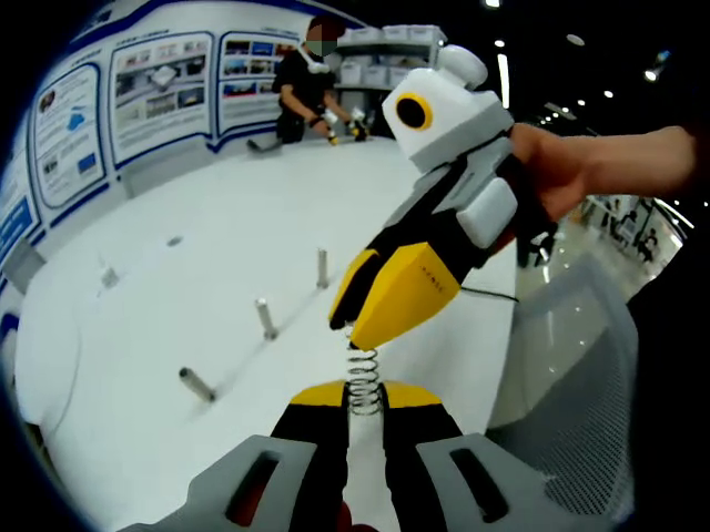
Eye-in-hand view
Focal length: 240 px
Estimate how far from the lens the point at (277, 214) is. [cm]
48.0 centimetres

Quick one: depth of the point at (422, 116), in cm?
11.7 centimetres

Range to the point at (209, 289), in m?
0.294 metres

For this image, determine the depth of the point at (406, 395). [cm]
8.9 centimetres

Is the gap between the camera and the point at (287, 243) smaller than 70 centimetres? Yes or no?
yes

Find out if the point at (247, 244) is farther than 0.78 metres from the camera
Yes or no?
no

